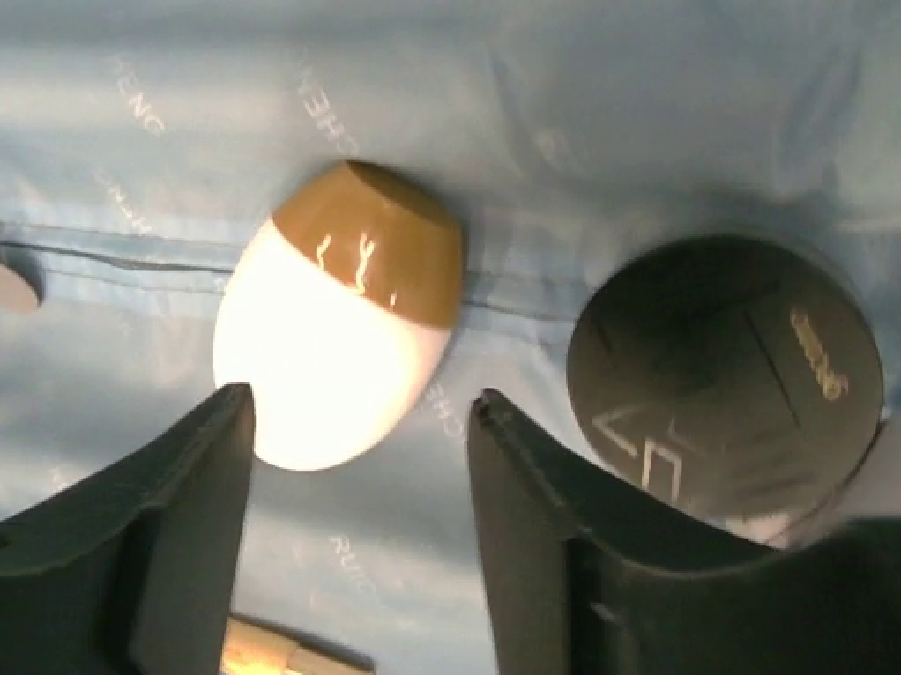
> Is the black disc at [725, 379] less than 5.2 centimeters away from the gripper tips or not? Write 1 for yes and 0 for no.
0
